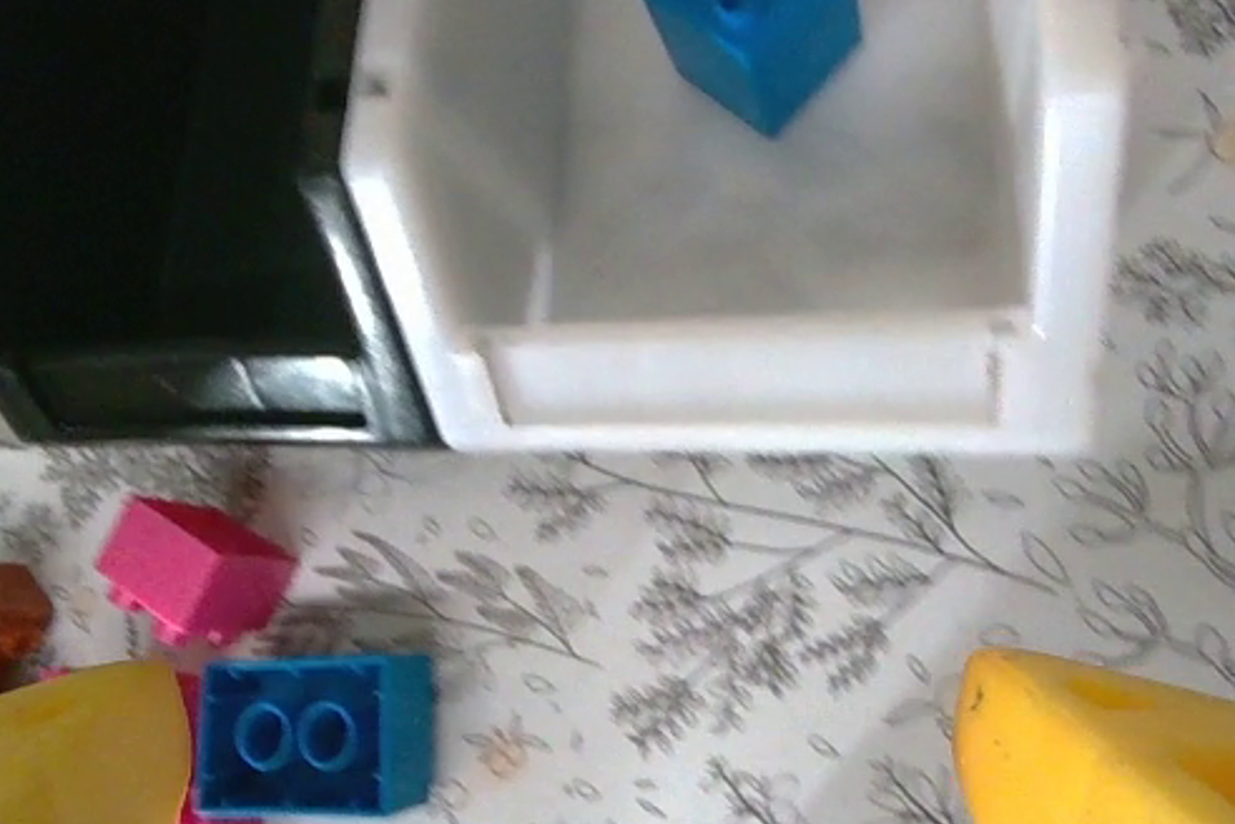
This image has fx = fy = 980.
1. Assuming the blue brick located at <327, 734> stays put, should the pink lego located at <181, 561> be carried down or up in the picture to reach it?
down
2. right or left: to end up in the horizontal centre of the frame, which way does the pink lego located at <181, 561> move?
right
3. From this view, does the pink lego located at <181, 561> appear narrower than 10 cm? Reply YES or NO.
YES
